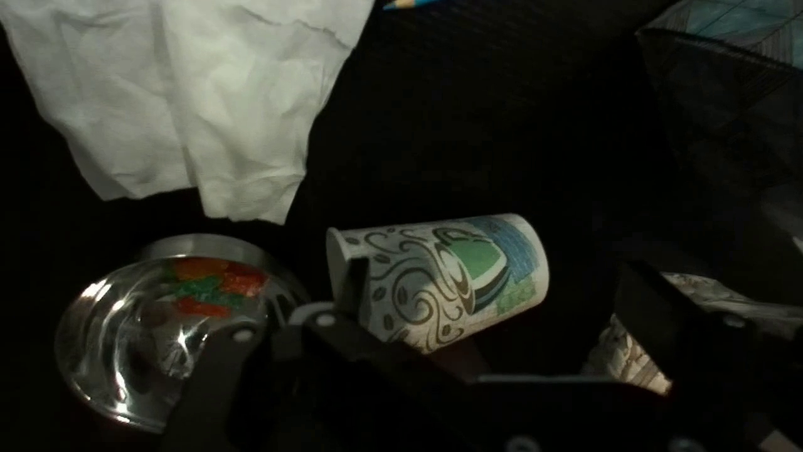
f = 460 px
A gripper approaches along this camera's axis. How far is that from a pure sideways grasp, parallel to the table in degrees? 56°
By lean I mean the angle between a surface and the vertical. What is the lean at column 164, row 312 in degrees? 22°
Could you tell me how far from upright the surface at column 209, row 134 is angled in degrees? 70°
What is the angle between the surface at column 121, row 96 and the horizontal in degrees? 2°
